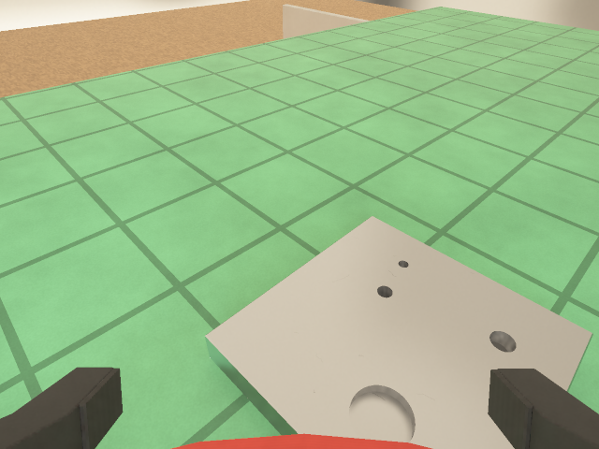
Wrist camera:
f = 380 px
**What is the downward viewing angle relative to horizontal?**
39°

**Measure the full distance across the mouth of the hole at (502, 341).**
0.3 inches

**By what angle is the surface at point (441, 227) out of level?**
0°

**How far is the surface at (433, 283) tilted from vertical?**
90°

